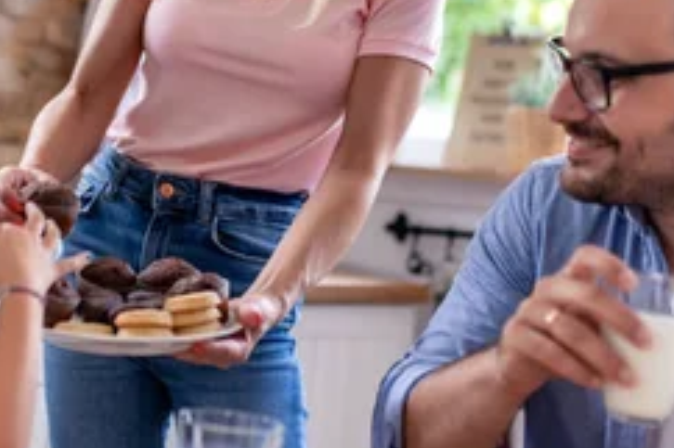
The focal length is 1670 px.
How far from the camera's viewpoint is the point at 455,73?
4020 mm

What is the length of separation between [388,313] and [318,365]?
0.23m

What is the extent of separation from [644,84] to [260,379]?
0.67 m

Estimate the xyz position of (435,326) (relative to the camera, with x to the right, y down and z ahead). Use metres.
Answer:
(0.11, 0.11, 1.85)

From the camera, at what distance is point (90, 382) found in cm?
210

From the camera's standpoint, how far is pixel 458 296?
1876 millimetres

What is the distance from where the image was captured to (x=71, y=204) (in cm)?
200

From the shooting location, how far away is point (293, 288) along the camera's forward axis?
2071 millimetres

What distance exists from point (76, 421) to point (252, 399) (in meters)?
0.22

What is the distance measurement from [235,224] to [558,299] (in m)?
0.80

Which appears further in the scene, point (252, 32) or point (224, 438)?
point (252, 32)

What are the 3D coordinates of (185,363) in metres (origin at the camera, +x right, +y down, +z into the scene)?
(-0.19, 0.17, 2.07)

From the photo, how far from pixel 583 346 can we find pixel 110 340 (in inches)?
20.8

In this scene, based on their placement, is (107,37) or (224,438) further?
(107,37)

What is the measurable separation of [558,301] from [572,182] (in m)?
0.27

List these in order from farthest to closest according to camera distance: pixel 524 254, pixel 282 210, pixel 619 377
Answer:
pixel 282 210, pixel 524 254, pixel 619 377

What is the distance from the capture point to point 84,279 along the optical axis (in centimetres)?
198

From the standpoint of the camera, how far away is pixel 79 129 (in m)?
2.35

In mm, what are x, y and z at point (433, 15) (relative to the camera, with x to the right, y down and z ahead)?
(128, -278, 2215)

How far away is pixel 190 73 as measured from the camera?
7.32ft

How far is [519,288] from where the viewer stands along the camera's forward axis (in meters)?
1.88

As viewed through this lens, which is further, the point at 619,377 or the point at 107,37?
the point at 107,37

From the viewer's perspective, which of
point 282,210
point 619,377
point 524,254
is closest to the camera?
point 619,377
